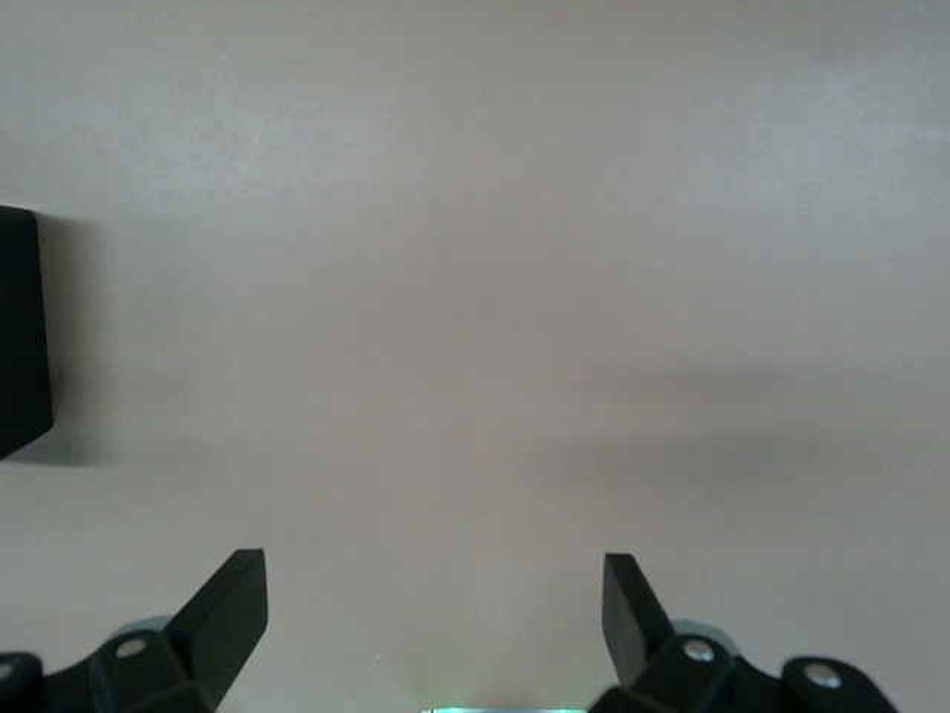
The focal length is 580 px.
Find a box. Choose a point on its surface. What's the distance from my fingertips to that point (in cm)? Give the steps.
Where the fingertips would meet: at (440, 568), depth ≈ 16.4 cm
Box: at (17, 336), depth ≈ 50.9 cm
Ahead = object depth - fingertip depth = 50.9 - 16.4 = 34.5 cm
Right of the fingertips ≈ -40.2 cm
Down from the fingertips ≈ -8.0 cm
Straight-line distance = sqrt(ahead^2 + right^2 + down^2) = sqrt(34.5^2 + (-40.2)^2 + (-8.0)^2) = 53.6 cm
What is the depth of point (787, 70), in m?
0.52
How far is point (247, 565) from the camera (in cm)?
14.3
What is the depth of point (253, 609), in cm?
14.5
